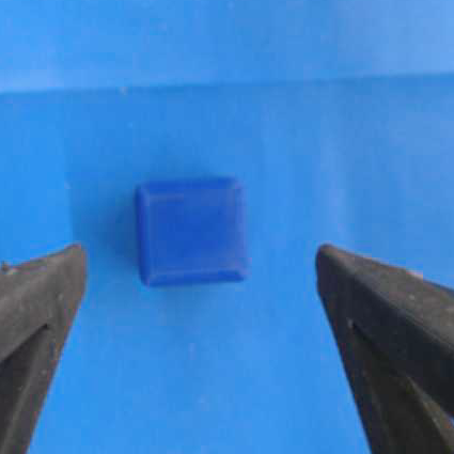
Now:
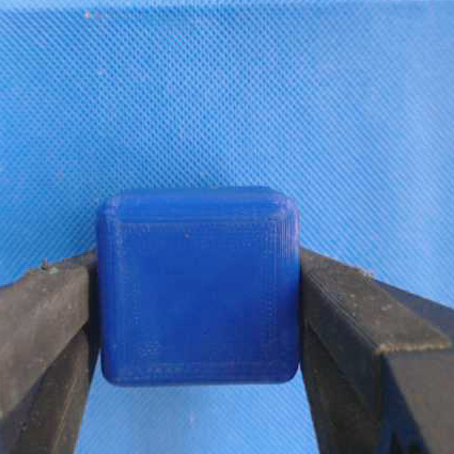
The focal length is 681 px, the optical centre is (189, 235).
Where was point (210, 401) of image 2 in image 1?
[203, 338]
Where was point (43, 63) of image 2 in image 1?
[92, 120]
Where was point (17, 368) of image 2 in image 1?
on the gripper
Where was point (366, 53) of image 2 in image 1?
[296, 110]
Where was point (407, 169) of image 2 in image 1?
[326, 182]
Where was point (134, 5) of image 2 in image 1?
[149, 84]
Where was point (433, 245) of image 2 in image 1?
[345, 231]
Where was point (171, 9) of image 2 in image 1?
[172, 85]
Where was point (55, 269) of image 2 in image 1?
on the gripper
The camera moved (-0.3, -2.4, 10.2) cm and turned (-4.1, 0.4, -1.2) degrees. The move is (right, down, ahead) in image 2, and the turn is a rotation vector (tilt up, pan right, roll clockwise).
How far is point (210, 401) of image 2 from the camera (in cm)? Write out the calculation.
Same point in image 1: (203, 338)
Lens distortion: small
Corrected for the turn = (203, 338) rotated by (4.1, -0.4, 1.2) degrees = (197, 289)
Disparity in y = 289 - 401 = -112 px
Pixels from centre = 289 - 235 = 54 px
Depth = (focal length × move down - pixels from centre × move ahead) / disparity = (681 × (-2.4) - 54 × 10.2) / (-112) = (-1634.4 - 550.8) / (-112) = -2185.2 / (-112) = 19.5 cm
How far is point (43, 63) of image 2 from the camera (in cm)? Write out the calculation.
Same point in image 1: (92, 120)
Lens distortion: small
Corrected for the turn = (92, 120) rotated by (4.1, -0.4, 1.2) degrees = (89, 67)
Disparity in x = 89 - 43 = 46 px
Pixels from centre = 89 - 189 = -100 px
Depth = (focal length × move right - pixels from centre × move ahead) / disparity = (681 × (-0.3) - (-100) × 10.2) / 46 = (-204.3 - (-1020)) / 46 = 815.7 / 46 = 17.7 cm
